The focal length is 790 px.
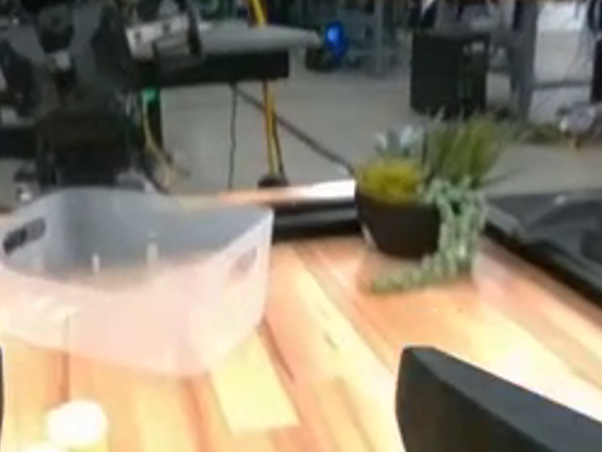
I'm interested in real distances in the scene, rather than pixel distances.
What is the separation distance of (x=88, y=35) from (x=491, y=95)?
469.1 cm

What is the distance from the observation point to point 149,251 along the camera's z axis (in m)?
0.656

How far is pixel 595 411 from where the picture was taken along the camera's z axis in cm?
49.8

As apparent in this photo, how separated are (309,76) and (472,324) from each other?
5169 mm

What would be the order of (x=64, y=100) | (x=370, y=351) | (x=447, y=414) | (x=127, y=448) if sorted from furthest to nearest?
(x=370, y=351)
(x=64, y=100)
(x=127, y=448)
(x=447, y=414)

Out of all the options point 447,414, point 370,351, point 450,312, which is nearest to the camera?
point 447,414

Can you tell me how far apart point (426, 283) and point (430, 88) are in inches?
171.38

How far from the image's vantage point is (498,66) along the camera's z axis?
16.330 ft

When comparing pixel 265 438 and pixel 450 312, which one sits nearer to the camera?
pixel 265 438

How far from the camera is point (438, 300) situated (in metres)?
0.647

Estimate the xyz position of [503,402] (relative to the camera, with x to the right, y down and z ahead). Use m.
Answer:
(0.021, 0.019, 0.092)

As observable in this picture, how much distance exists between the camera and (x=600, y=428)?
0.285 ft

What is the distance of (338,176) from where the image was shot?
349.7 cm

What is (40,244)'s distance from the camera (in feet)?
2.061

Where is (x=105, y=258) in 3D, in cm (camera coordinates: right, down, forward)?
(-17.1, 2.9, 67.2)

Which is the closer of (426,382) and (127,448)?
(426,382)

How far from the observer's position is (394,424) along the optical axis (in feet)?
1.567

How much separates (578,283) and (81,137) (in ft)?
1.368

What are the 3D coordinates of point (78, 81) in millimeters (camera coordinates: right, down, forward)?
(-142, -92, 489)

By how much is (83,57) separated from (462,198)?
0.349 meters

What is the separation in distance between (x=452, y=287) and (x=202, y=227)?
0.679 ft

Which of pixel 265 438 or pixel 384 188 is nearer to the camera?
pixel 265 438

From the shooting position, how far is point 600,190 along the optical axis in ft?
11.996
